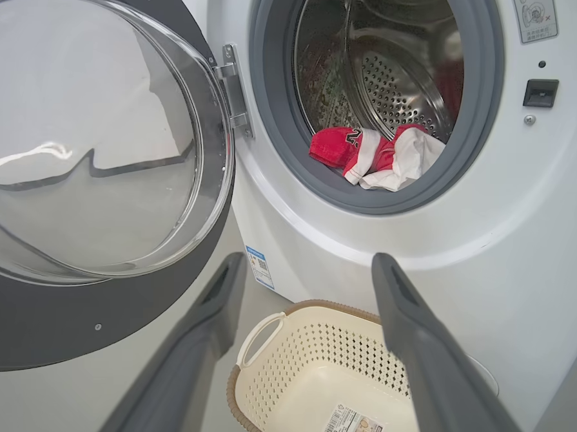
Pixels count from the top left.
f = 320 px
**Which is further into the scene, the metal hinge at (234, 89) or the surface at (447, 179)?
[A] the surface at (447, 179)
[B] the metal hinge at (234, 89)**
B

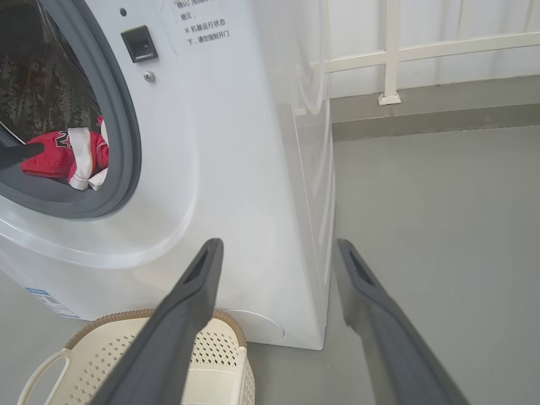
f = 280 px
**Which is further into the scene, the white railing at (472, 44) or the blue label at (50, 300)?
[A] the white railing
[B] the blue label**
A

